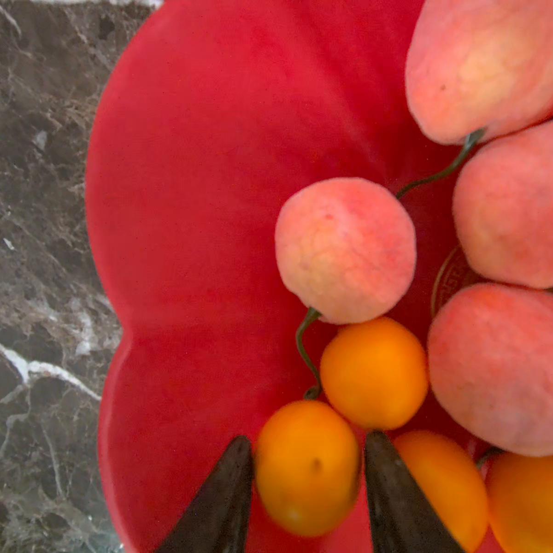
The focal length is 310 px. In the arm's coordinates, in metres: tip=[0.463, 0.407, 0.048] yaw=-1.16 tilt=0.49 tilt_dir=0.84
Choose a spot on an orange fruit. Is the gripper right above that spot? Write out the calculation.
Orange fruit: at (307, 469)
Where the gripper would land: (309, 452)
Offset right in the image ~ 0.003 m
Offset up in the image ~ 0.004 m
Image right, in the arm's axes = (cos(yaw), sin(yaw)) = (cos(-1.16), sin(-1.16)) = (0.399, -0.917)
Image up, in the arm's axes = (-sin(yaw), cos(yaw)) = (0.917, 0.399)
Move = offset right * image right + offset up * image up = 0.003 * (0.399, -0.917) + 0.004 * (0.917, 0.399) = (0.005, -0.001) m
Goal = tip + move = (0.463, 0.407) + (0.005, -0.001) = (0.468, 0.406) m
Distance to move = sqrt(0.005**2 + (-0.001)**2) = 0.005 m
Lined up (within 0.02 m)? 0.005 < 0.02, so yes
